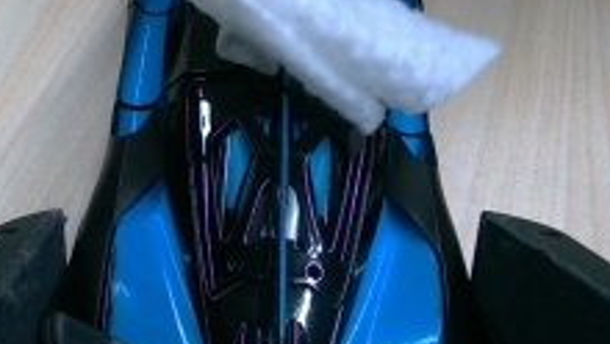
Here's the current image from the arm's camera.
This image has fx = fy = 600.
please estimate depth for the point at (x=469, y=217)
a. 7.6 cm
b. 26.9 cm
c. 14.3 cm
c. 14.3 cm
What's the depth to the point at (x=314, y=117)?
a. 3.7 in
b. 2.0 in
a. 3.7 in
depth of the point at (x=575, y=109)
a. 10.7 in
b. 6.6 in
b. 6.6 in
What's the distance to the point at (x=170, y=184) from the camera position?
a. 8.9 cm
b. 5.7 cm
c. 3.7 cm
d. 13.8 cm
a. 8.9 cm
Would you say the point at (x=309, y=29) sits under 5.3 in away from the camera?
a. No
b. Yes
b. Yes
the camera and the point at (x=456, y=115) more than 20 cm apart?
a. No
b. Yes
a. No
